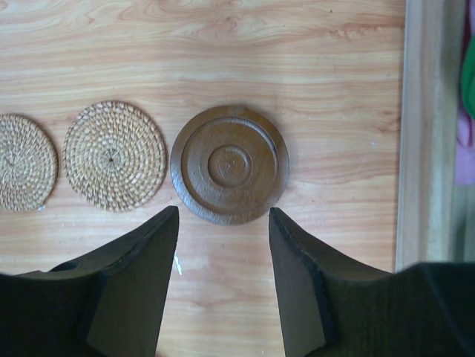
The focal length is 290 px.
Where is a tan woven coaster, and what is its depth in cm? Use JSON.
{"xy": [114, 145], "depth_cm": 27.9}
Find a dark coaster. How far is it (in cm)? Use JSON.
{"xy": [230, 163], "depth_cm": 26.7}
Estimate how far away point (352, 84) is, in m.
0.252
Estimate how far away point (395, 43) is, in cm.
24.3
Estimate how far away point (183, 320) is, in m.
0.300
